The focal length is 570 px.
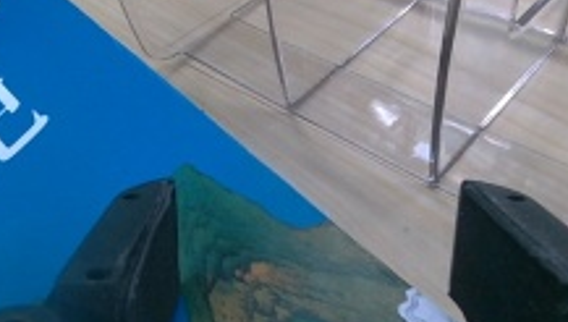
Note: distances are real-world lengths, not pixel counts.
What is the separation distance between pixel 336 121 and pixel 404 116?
1.24 inches

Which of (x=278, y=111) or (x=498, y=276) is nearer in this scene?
(x=498, y=276)

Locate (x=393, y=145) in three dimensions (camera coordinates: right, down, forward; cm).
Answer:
(4.9, -0.7, 25.8)

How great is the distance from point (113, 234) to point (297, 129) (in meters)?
0.196

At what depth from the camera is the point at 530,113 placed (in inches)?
10.27

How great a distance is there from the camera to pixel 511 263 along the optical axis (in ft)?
0.265

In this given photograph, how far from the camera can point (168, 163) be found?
0.117 m

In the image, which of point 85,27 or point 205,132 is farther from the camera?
point 85,27

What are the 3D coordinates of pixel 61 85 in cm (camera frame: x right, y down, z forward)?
(-5.7, -1.9, 14.5)

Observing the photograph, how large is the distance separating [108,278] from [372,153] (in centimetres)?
19.7

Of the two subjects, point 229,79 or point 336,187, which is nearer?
point 336,187

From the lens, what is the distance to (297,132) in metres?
0.271

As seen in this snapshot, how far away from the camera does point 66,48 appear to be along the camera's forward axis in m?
0.149

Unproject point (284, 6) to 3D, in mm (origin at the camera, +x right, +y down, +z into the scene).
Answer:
(0, -91, 341)

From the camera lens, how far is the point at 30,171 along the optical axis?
137 millimetres

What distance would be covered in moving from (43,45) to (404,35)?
20.7cm

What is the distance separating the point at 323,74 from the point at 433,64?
0.182 ft

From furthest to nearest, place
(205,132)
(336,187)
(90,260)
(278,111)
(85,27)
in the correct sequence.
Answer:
(278,111) > (336,187) > (85,27) > (205,132) > (90,260)

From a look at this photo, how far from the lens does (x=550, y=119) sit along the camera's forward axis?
0.843 feet

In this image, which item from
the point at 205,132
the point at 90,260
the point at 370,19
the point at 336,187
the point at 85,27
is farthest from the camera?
the point at 370,19

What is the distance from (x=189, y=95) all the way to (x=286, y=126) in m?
0.059

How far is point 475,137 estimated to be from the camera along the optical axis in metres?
0.255

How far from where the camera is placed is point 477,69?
11.25 inches
